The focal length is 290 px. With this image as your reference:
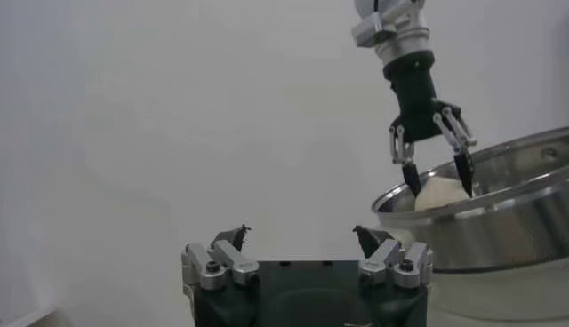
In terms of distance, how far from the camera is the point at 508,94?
0.699m

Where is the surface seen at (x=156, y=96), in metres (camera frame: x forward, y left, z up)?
(0.633, 0.281, 0.148)

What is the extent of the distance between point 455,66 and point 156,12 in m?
0.694

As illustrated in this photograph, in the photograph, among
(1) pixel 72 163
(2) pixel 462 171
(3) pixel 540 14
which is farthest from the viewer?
(3) pixel 540 14

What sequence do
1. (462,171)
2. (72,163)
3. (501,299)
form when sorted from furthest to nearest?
(72,163), (462,171), (501,299)

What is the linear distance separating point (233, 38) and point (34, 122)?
1.503ft

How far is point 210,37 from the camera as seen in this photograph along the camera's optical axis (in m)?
0.639

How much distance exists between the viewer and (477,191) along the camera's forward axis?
47.1 cm

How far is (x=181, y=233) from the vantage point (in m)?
0.642

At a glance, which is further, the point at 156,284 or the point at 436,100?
the point at 156,284

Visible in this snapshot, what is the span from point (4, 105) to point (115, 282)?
438 mm

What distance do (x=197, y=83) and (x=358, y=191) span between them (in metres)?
0.433

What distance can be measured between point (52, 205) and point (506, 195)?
30.98 inches

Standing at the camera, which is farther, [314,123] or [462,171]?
[314,123]

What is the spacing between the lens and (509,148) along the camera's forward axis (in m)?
0.462

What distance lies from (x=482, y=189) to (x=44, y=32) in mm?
894

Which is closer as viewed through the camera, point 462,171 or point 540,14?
point 462,171

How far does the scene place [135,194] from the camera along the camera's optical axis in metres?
0.633

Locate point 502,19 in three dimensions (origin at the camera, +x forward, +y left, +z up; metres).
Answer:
(0.702, -0.526, 0.353)

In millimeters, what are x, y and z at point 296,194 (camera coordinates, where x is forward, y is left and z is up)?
(662, -24, -66)

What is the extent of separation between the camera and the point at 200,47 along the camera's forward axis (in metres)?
0.638

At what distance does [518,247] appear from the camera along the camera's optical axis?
0.880 feet

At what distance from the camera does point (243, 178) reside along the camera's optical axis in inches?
25.69
